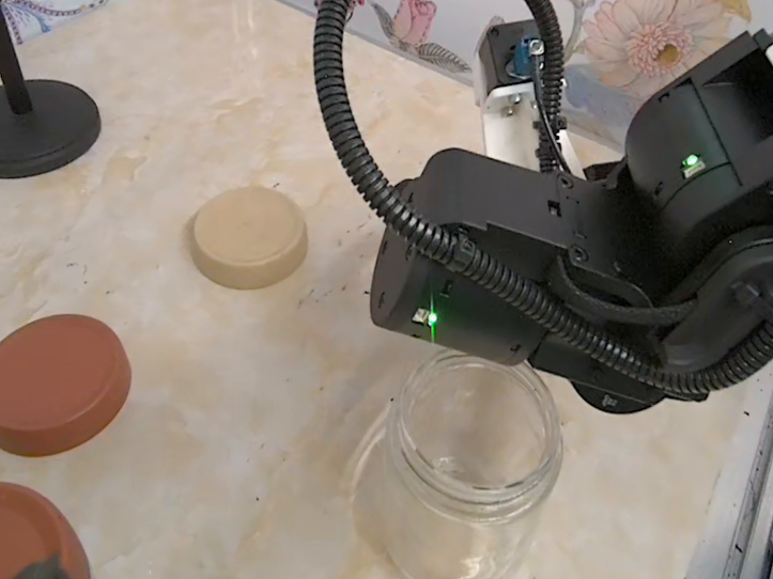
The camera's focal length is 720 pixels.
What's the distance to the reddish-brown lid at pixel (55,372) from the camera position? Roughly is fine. 43 cm
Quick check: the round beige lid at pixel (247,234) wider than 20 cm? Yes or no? no
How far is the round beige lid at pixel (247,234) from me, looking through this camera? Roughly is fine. 52 cm
